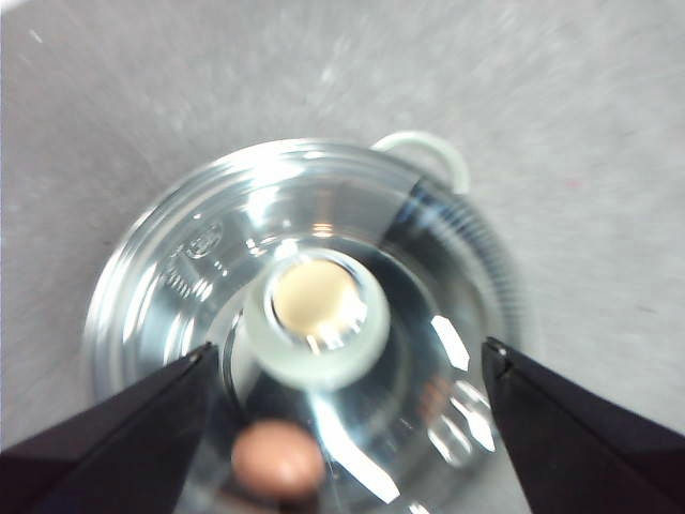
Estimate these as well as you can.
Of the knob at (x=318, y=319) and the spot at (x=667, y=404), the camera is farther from the spot at (x=667, y=404).
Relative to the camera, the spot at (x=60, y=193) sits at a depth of 436 mm.
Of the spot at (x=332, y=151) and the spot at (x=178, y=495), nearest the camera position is the spot at (x=178, y=495).
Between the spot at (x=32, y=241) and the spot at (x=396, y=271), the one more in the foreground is the spot at (x=396, y=271).
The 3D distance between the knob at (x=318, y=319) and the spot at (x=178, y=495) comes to 113 mm.
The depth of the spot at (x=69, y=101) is 470 mm.
